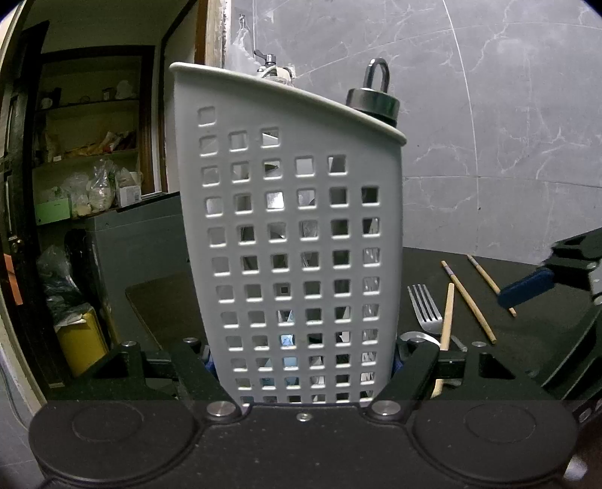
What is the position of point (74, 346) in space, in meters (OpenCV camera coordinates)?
(-1.143, 0.453, 1.034)

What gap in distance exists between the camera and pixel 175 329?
0.882 feet

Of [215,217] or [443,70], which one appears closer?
[215,217]

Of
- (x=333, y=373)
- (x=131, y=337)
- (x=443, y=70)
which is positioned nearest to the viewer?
(x=333, y=373)

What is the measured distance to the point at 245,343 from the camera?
0.307 feet

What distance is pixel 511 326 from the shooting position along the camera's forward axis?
20.5cm

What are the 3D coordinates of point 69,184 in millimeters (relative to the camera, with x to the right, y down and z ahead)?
(-1428, -446, 1262)

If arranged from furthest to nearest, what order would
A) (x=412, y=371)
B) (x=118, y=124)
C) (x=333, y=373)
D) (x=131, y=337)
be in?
(x=118, y=124)
(x=131, y=337)
(x=333, y=373)
(x=412, y=371)

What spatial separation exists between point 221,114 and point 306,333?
75 mm

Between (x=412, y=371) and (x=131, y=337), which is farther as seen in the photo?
(x=131, y=337)

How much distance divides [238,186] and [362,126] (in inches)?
1.60

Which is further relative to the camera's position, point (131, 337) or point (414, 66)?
point (131, 337)

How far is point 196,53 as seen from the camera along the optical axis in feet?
2.32

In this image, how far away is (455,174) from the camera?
1.423ft

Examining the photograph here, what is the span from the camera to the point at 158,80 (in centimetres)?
143.4

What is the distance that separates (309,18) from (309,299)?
2.598ft

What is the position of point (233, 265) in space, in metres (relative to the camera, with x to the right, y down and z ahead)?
(-0.021, 0.002, 0.086)

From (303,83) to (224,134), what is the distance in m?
0.69

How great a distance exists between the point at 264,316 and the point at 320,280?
0.89 inches

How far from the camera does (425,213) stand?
49.7cm

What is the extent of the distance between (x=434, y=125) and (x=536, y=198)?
0.23 meters

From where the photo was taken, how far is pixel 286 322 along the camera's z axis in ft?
0.31

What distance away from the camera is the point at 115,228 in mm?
846
